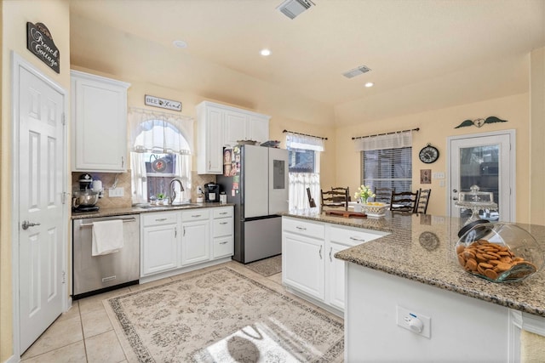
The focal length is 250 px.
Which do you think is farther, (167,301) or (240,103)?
(240,103)

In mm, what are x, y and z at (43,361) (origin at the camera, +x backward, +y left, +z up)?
(-1780, 1614, -1274)

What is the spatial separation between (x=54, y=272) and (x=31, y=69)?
1705mm

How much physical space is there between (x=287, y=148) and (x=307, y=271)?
11.2 ft

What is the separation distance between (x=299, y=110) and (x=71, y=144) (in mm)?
4071

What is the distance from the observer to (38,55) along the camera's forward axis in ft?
6.57

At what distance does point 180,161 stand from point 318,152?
333cm

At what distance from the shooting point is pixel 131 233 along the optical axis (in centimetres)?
299

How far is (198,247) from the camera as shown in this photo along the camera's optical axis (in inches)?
141

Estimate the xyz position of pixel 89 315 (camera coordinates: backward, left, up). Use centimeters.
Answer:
(-238, 172, -127)

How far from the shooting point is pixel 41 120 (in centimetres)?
206

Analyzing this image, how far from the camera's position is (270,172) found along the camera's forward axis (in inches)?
165

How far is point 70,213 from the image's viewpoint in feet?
8.48

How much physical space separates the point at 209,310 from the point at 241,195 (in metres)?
1.74

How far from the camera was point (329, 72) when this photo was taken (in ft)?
13.6

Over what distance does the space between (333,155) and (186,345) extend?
5.48m

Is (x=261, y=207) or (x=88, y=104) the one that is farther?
(x=261, y=207)

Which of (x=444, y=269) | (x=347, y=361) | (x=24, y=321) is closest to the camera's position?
(x=444, y=269)

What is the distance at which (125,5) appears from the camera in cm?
252

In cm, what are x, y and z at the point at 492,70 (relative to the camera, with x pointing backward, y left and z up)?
(-392, -342, 172)

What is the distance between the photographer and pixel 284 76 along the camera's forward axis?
14.1 feet

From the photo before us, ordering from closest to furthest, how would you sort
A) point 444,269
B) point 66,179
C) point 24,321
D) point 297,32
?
point 444,269, point 24,321, point 66,179, point 297,32
